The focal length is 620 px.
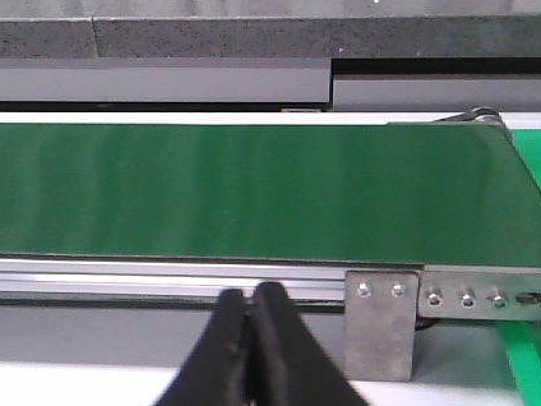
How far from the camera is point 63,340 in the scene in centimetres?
36.5

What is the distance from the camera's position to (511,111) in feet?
1.920

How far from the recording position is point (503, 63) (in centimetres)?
57.0

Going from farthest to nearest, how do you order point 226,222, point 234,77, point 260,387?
point 234,77 > point 226,222 > point 260,387

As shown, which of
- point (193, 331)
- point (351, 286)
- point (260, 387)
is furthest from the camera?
point (193, 331)

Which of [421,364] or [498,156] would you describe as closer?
[421,364]

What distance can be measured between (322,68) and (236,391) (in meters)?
0.525

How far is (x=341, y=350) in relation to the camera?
0.334m

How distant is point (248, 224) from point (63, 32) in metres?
0.346

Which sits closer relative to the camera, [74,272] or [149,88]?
[74,272]

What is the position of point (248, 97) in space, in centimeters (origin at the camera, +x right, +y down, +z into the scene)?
(-2.2, -10.3, 60.4)

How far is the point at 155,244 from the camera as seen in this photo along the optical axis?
31.9 cm

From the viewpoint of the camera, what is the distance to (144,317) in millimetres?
379

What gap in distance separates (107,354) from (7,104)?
373mm

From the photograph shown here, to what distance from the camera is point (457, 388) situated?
1.068 feet

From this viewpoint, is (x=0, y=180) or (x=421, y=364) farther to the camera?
(x=0, y=180)

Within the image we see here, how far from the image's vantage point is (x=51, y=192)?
0.365 meters

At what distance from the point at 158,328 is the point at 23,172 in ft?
0.420

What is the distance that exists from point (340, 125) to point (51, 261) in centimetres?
20.6

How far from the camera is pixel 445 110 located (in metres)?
0.593

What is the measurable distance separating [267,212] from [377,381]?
0.103m

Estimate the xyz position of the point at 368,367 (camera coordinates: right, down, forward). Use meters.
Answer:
(0.049, 0.083, 0.326)

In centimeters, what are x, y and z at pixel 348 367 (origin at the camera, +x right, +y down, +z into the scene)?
(4.0, 8.4, 32.8)
